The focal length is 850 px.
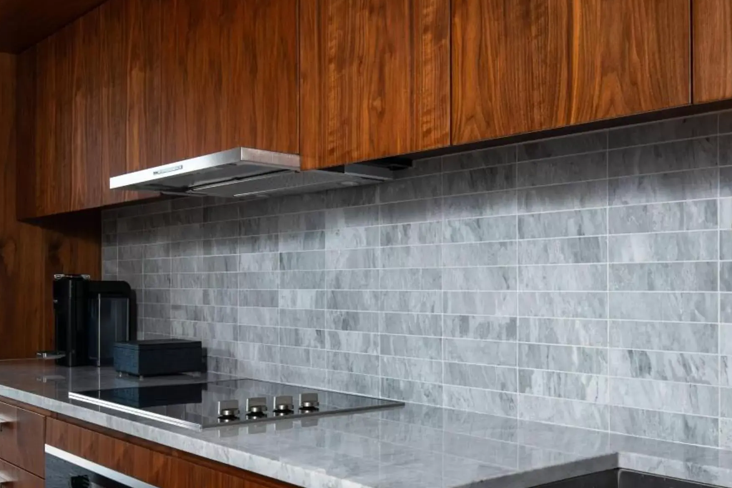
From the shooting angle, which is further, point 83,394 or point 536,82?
point 83,394

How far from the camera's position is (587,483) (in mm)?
1476

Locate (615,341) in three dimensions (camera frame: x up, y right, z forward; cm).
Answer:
(-19, 49, 171)

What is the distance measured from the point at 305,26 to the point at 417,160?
0.42 meters

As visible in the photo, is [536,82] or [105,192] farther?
[105,192]

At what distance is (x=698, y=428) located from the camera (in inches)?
62.2

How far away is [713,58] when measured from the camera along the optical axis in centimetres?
124

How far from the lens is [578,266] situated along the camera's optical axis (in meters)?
1.79

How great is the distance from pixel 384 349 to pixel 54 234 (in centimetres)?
173

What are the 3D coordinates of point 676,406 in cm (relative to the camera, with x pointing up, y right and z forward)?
(-30, 57, 161)

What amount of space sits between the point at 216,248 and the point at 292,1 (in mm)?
1030

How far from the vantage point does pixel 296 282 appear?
8.10 ft

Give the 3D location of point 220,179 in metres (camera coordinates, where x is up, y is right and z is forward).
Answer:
(0.17, -0.39, 2.26)

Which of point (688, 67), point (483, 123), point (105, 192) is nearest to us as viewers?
point (688, 67)

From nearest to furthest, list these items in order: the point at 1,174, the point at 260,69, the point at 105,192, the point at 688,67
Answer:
the point at 688,67 < the point at 260,69 < the point at 105,192 < the point at 1,174

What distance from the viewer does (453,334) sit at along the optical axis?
2.01 metres

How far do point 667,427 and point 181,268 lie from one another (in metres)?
1.81

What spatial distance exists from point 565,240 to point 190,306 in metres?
1.50

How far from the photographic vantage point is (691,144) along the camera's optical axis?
64.1 inches

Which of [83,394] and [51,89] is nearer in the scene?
[83,394]

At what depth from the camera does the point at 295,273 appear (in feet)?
8.12

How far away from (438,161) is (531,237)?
33cm

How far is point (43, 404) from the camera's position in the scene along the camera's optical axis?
213 cm
